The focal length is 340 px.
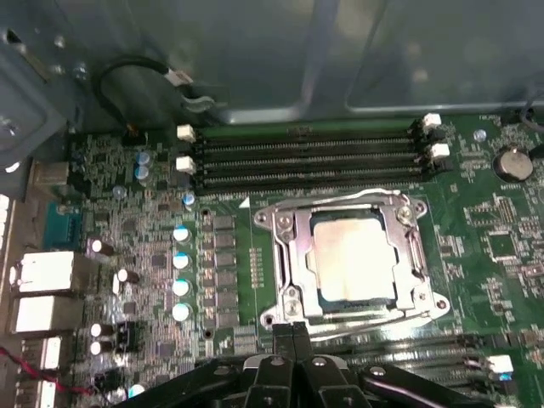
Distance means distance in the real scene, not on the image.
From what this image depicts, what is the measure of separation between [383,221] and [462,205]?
0.055 metres

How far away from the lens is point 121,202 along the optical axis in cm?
19.4

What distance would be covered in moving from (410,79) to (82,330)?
8.71 inches

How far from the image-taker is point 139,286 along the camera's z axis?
18.0 centimetres

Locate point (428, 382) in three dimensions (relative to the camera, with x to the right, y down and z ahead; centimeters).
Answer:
(4.7, 5.2, 10.0)

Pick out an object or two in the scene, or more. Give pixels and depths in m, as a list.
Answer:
- cpu cover [290, 246]: 0.185 m

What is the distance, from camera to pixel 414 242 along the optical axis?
188mm

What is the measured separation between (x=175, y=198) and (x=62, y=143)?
0.246 ft

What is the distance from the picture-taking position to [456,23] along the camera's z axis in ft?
0.502

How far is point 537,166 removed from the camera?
0.214 m

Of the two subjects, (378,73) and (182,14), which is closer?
(182,14)

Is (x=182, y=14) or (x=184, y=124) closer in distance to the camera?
(x=182, y=14)

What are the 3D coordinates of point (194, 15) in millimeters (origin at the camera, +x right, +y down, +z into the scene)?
(-32, -81, 141)

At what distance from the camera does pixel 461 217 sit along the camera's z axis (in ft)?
0.658

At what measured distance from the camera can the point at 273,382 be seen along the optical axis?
0.316ft

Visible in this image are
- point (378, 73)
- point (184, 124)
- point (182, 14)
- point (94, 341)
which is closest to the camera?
point (182, 14)

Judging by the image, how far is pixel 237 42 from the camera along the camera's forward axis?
157 mm

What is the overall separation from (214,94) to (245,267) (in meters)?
0.099
